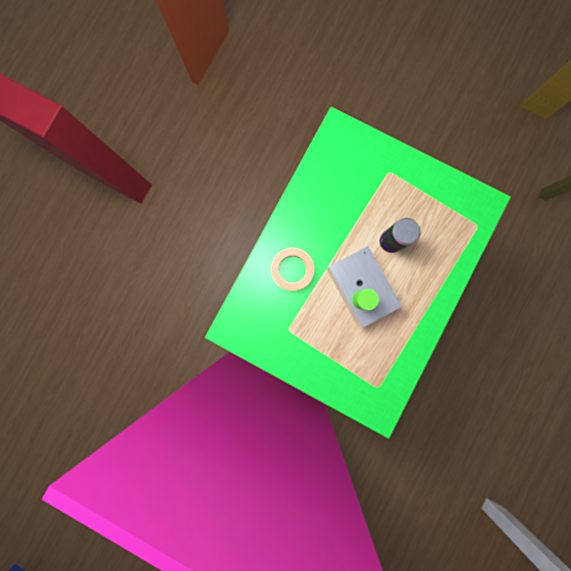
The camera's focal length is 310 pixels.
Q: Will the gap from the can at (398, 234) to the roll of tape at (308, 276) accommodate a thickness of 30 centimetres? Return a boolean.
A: False
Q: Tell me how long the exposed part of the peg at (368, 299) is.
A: Roughly 6 centimetres
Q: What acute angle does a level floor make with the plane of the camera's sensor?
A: Roughly 4 deg
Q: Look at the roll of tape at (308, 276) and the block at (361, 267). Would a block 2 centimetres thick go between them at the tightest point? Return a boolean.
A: True
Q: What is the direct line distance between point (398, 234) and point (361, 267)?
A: Roughly 12 centimetres
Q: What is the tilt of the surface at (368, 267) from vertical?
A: Roughly 90 deg
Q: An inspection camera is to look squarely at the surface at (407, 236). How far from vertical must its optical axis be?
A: Roughly 0 deg
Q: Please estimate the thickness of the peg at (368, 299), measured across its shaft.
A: Roughly 5 centimetres
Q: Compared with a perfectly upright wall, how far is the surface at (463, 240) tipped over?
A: Roughly 90 deg
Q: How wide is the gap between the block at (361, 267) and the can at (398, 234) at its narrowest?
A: Roughly 5 centimetres
